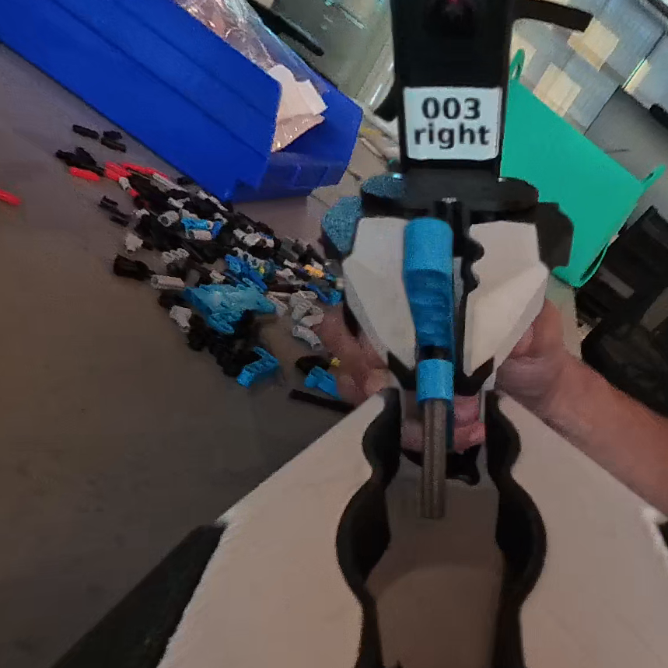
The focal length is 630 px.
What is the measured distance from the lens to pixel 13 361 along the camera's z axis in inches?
10.60

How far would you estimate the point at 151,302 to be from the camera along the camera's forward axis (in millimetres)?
361

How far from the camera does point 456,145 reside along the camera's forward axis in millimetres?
282

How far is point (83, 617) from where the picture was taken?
18.5 cm

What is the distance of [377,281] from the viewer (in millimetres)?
192

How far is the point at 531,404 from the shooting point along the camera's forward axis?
32.7 cm

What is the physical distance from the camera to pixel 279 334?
0.41 metres

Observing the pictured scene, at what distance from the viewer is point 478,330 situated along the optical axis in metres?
0.16

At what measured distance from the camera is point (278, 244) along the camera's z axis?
52.3cm
